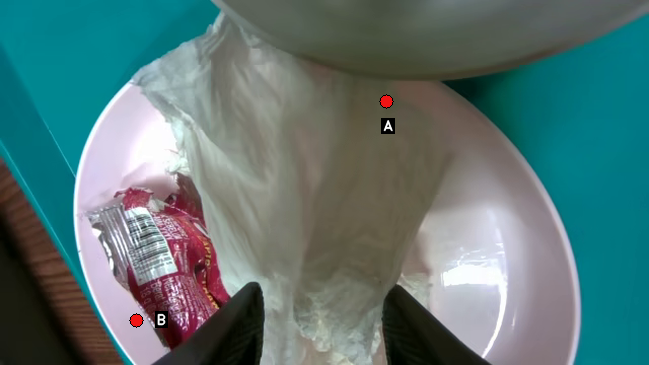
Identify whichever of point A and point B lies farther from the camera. Point B
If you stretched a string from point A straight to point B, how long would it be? 15.3 centimetres
